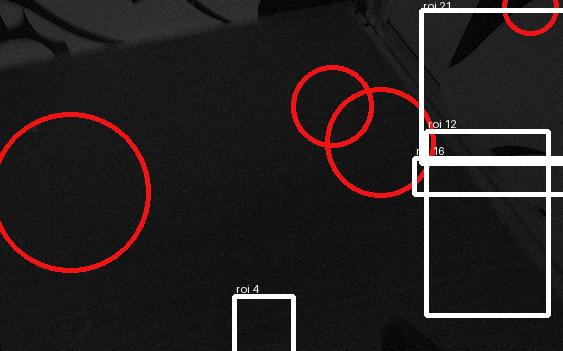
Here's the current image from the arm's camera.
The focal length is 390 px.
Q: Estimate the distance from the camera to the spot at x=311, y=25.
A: 476 mm.
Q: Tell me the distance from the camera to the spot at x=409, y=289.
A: 320 mm.
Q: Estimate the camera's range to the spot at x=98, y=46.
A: 471 mm.
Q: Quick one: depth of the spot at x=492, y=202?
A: 366 mm.
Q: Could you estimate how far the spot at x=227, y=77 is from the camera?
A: 423 mm.
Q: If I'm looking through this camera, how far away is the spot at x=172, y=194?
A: 337 mm.
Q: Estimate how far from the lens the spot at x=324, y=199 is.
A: 351 mm.
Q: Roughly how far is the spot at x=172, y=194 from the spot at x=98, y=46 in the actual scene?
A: 264 mm.
